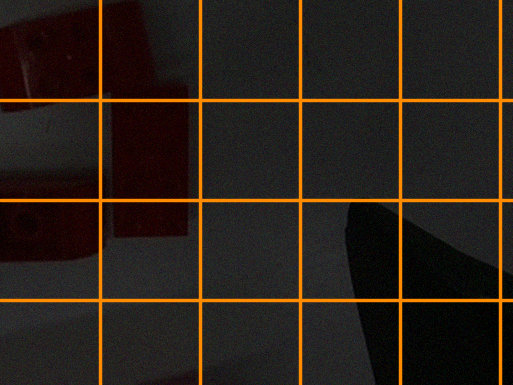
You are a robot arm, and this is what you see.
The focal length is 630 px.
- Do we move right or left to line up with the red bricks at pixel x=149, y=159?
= left
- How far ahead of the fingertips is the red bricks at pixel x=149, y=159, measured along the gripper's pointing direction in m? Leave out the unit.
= 0.074
